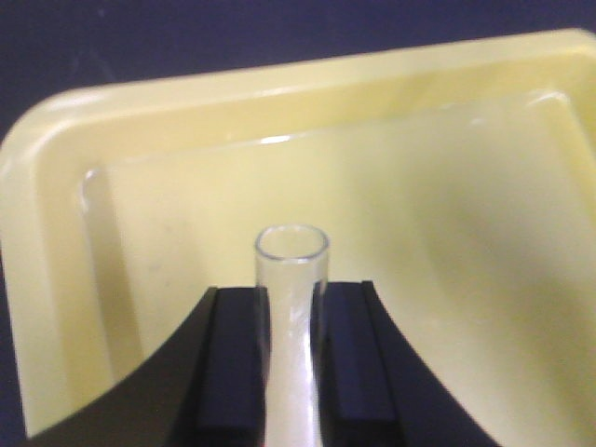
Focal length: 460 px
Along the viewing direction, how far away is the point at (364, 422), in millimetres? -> 69
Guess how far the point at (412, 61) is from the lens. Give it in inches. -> 9.3
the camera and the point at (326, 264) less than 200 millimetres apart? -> yep
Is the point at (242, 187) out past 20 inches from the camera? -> nope
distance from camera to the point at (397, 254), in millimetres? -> 235
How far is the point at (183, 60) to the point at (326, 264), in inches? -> 6.3
